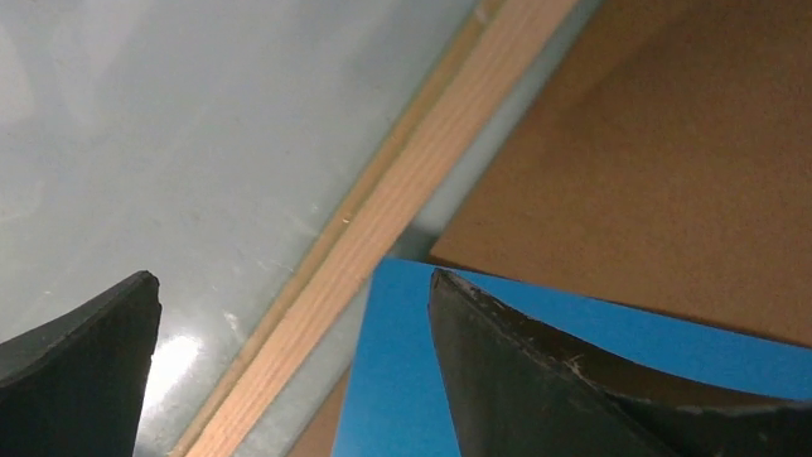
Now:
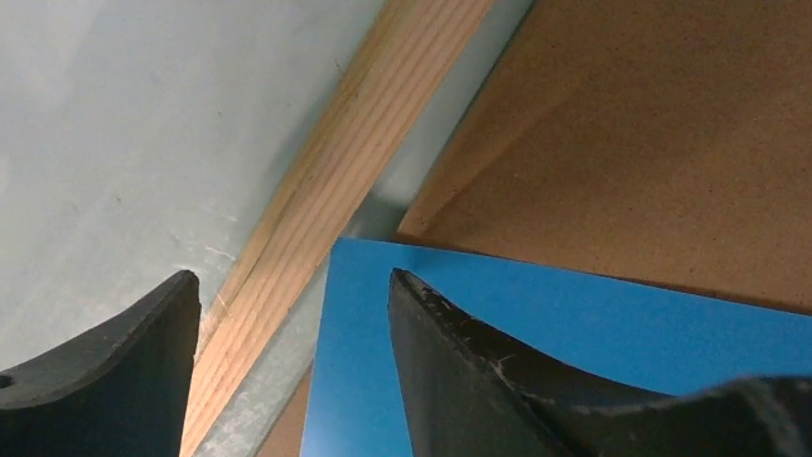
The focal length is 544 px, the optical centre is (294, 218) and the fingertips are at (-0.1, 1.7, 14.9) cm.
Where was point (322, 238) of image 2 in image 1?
[370, 256]
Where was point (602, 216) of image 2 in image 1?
[597, 249]
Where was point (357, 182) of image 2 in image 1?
[400, 212]
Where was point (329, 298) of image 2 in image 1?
[370, 309]
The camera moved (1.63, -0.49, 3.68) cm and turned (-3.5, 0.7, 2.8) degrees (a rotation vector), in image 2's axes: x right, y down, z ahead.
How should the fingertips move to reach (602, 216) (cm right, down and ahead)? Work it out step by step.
Same point in image 1: (597, 249)
Lens distortion: small, but the shift is too small to rely on once the turn is undone
Estimated depth ≈ 14.3 cm
Right of the camera = (x - centre x) × depth / focal length = (602 - 294) × 14.3 / 544 = 8.1 cm
Down from the camera = (y - centre y) × depth / focal length = (216 - 218) × 14.3 / 544 = -0.1 cm
From the fingertips = (right, down, depth) - fingertips = (8.1, -0.1, 14.3) - (-0.1, 1.7, 14.9) = (8.2, -1.8, -0.6) cm
If I closed now, would that point be between the fingertips? no
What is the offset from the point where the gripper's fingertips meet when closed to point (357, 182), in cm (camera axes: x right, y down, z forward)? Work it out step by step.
Same point in image 1: (400, 212)
Lens distortion: small
With the camera's turn undone = (400, 212) rotated by (3.5, -0.7, -2.8) degrees = (392, 174)
Shift in x = 392 - 357 = 35 px
Pixels from centre = 392 - 294 = 98 px
Depth = (focal length × move right - pixels from centre × move ahead) / shift = (544 × 1.63 - 98 × 3.68) / 35 = (886.72 - 360.64) / 35 = 526.08 / 35 = 15.0 cm
Right of the camera = (x - centre x) × depth / focal length = (357 - 294) × 15.0 / 544 = 1.7 cm
Down from the camera = (y - centre y) × depth / focal length = (182 - 218) × 15.0 / 544 = -1.0 cm
From the fingertips = (right, down, depth) - fingertips = (1.7, -1.0, 15.0) - (-0.1, 1.7, 14.9) = (1.8, -2.7, 0.1) cm
If I closed now, would that point be between the fingertips? no
